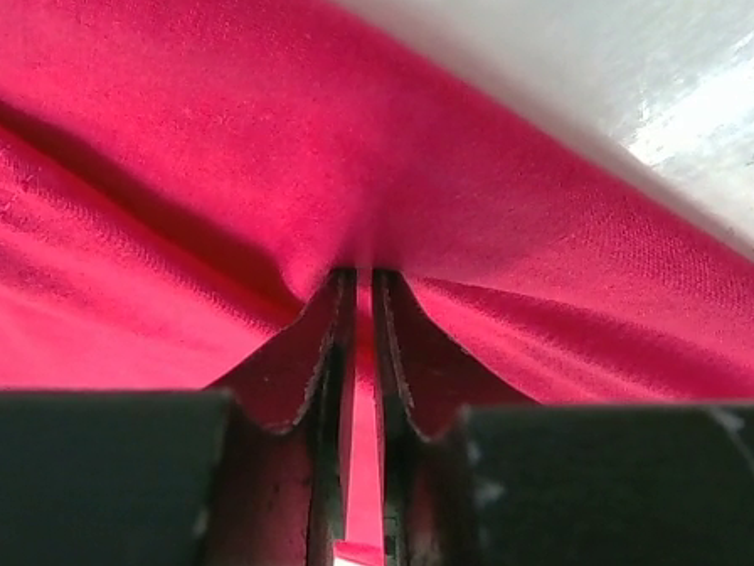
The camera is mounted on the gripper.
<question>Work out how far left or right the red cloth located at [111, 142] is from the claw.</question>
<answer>4.6cm left</answer>
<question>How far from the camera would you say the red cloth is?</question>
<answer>12.2cm</answer>
